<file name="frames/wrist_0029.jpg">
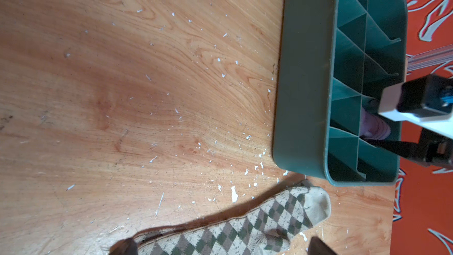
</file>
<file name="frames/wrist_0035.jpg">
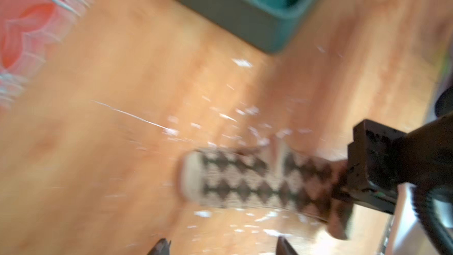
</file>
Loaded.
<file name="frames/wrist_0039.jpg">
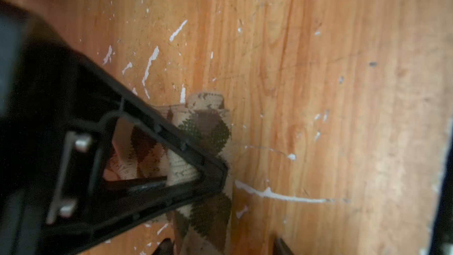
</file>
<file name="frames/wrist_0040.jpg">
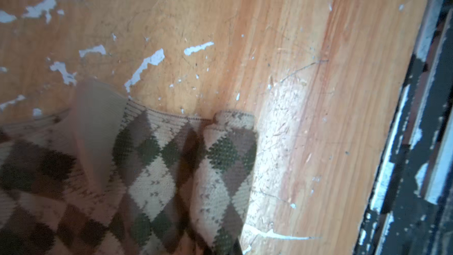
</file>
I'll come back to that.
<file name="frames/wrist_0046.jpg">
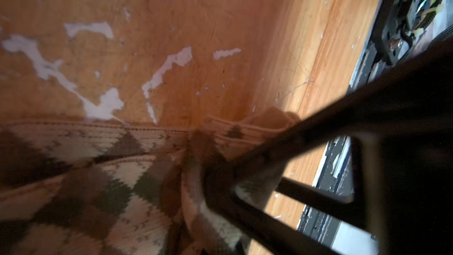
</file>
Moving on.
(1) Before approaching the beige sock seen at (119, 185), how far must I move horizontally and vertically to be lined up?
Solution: 0.045 m left, 0.038 m up
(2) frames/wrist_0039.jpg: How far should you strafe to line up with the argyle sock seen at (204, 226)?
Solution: 0.007 m left
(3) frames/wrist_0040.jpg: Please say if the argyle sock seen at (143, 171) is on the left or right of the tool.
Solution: left
